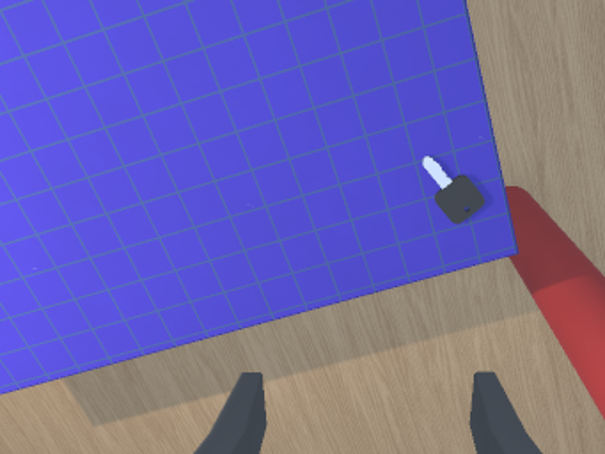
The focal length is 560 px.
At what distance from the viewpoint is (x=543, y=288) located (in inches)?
25.95

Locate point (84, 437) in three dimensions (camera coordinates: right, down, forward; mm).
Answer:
(-469, 464, 1273)

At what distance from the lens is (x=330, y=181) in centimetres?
37.8

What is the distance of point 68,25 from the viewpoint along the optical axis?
36.3 centimetres

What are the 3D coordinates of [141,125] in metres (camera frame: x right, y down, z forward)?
(-0.100, -0.064, 0.379)

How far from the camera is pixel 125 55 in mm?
365

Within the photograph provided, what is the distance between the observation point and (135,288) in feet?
1.39

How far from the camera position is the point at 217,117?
0.37 meters

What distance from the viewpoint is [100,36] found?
36.3 centimetres

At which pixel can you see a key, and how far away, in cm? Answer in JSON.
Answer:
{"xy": [455, 194], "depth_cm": 36.7}

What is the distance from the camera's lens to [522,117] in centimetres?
93.0
